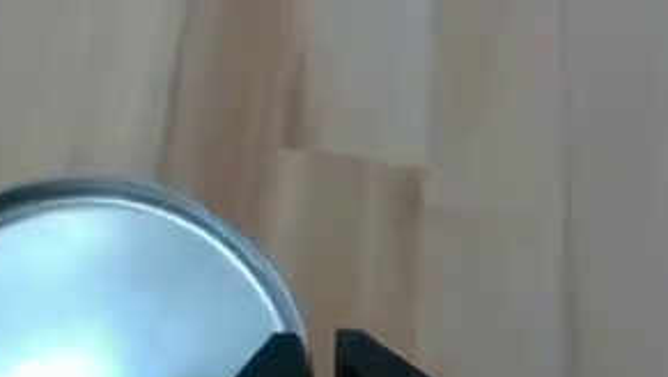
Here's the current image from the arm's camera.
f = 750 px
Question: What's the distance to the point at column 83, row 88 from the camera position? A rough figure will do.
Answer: About 22 cm.

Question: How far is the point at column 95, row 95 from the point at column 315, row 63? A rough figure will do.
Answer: About 7 cm.

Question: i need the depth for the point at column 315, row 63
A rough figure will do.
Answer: About 24 cm.

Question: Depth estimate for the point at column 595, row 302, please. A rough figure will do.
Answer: About 23 cm.

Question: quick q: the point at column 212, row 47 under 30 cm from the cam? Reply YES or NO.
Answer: YES.

